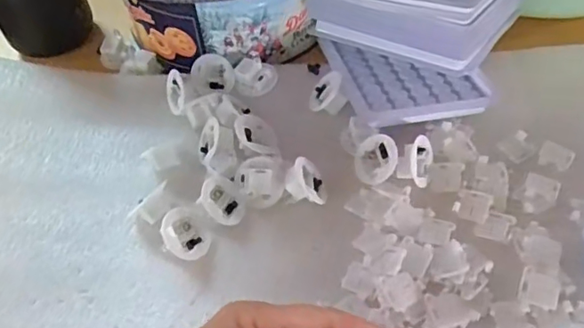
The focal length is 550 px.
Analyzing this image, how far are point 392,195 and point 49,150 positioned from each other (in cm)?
23.7

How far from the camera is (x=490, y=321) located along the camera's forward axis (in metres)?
0.30

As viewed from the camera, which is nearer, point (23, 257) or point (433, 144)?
point (23, 257)

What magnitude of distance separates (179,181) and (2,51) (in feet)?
0.82

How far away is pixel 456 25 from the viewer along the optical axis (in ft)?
1.13

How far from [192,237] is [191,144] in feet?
0.25

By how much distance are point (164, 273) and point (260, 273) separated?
0.06 metres

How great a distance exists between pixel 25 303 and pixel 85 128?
132mm

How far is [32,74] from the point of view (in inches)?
16.49

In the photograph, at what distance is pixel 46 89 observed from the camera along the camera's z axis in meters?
0.41

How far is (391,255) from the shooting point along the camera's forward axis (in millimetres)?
319

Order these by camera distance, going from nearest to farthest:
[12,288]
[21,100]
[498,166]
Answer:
[12,288]
[498,166]
[21,100]

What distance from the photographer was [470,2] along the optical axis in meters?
0.35

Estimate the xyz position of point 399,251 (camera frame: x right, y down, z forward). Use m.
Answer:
(0.062, 0.051, 0.320)

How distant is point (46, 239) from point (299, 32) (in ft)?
0.78

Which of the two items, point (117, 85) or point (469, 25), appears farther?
point (117, 85)

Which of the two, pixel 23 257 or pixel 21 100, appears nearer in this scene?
pixel 23 257

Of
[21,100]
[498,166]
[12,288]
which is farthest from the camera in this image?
[21,100]

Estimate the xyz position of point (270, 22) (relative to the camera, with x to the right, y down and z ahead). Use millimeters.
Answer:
(-16, -107, 415)

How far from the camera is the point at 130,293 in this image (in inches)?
12.87

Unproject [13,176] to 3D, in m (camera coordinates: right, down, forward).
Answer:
(-0.185, 0.009, 0.365)

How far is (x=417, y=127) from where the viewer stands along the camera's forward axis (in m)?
0.38

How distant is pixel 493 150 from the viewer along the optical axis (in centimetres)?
36.9
